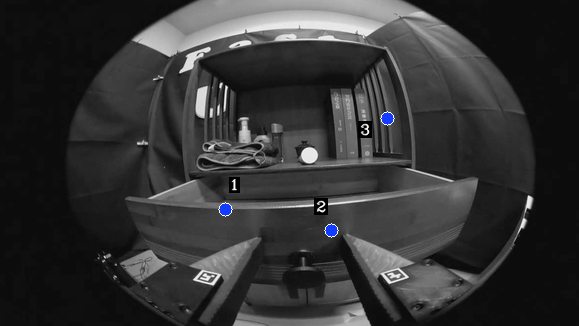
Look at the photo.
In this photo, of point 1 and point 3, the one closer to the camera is point 1.
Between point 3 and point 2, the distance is 41.3 centimetres.
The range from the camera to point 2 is 13.3 centimetres.
